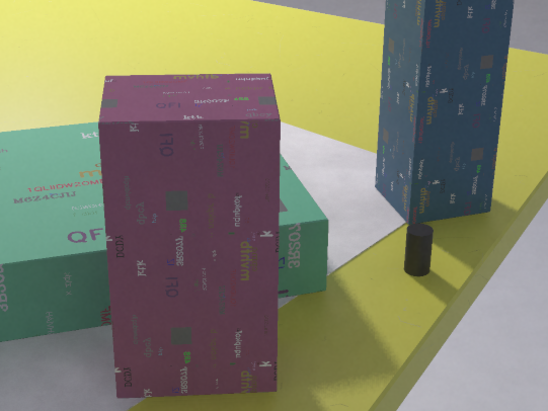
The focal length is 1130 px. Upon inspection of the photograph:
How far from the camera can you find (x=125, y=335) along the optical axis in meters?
0.625

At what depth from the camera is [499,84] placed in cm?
80.0

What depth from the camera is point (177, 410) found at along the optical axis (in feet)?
2.093

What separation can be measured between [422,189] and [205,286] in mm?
258

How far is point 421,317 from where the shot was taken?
28.50 inches

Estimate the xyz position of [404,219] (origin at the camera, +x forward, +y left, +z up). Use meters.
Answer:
(0.835, -0.096, -0.010)

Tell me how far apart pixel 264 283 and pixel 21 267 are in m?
0.155

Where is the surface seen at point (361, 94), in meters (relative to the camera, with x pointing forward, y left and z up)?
(1.057, -0.081, 0.103)

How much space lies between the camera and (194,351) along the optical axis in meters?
0.634

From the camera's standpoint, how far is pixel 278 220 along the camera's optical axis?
1.965 ft

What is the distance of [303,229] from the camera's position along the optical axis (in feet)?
2.366

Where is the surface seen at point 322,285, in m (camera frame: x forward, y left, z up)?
(0.746, -0.032, -0.053)

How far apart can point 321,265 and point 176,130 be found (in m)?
0.201

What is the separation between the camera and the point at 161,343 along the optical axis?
630 millimetres

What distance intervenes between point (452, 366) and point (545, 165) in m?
0.906

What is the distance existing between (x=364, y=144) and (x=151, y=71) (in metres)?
0.254

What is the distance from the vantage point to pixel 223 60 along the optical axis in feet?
3.715
